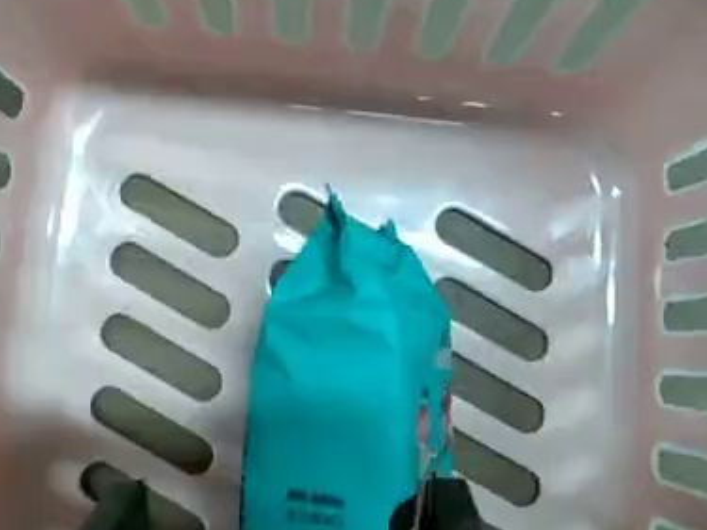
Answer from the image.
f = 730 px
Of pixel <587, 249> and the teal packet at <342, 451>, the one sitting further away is pixel <587, 249>.
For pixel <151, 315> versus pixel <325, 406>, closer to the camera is pixel <325, 406>.
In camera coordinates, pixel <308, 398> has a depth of 5 inches.
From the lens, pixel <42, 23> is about 6 inches away.
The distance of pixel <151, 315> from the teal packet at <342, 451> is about 3 inches.
